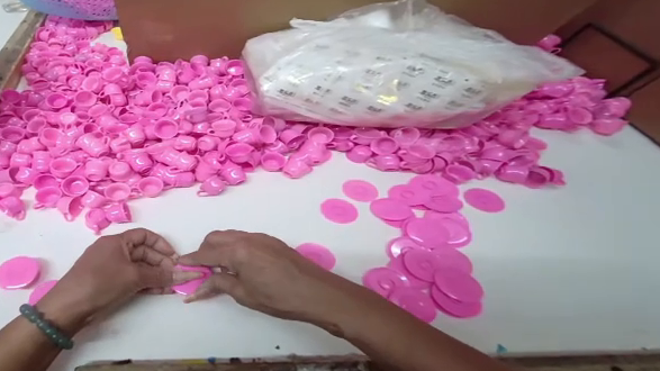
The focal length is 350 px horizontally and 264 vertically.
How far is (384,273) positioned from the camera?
40.6 cm

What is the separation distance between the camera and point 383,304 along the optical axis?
285mm

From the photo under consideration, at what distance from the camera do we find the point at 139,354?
0.282 m

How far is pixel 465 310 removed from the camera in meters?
0.410

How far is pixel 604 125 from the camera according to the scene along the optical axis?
0.679 meters

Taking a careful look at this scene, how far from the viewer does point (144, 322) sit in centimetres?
28.8

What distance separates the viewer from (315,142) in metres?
0.473

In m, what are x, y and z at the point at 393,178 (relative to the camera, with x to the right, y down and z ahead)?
(0.070, -0.012, 0.504)

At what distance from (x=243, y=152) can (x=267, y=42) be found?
0.625ft

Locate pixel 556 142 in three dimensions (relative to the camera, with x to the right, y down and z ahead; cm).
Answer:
(26.8, -7.8, 61.0)

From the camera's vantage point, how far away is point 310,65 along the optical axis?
401mm

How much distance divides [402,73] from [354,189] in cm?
17.6

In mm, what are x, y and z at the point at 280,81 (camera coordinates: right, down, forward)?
(-50, -154, 398)

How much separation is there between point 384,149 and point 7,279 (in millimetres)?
461

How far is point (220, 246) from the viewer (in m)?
0.288
